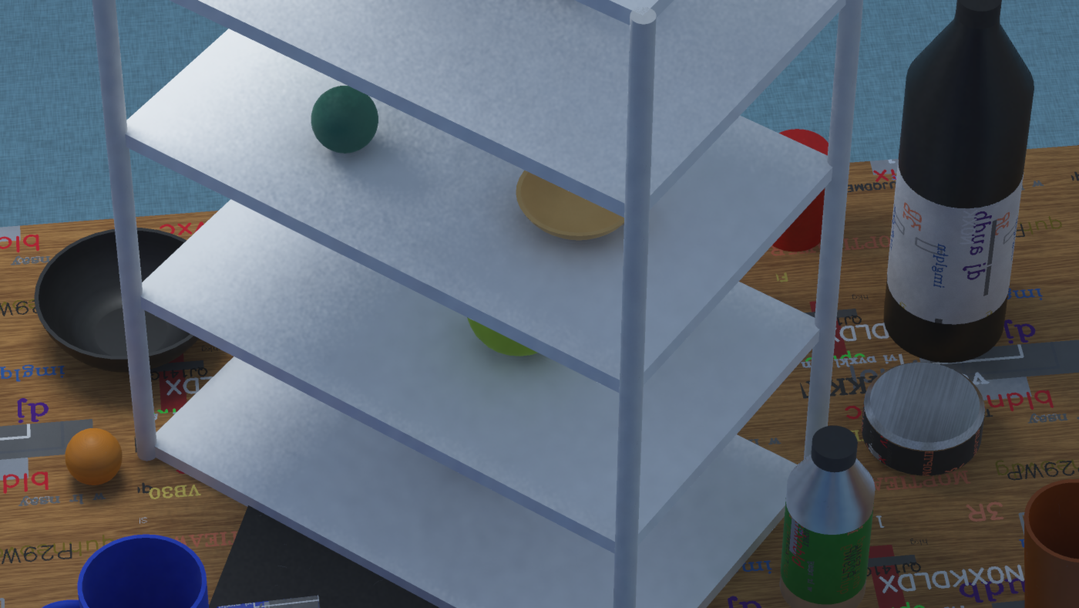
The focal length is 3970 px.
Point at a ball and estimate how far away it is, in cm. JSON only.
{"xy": [93, 456], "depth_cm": 274.9}
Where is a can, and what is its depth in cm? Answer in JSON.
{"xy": [922, 419], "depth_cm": 277.7}
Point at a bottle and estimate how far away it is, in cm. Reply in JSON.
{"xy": [827, 525], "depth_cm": 262.7}
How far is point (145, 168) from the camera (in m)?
3.943
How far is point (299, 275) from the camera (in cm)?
269.5
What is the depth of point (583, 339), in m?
2.446
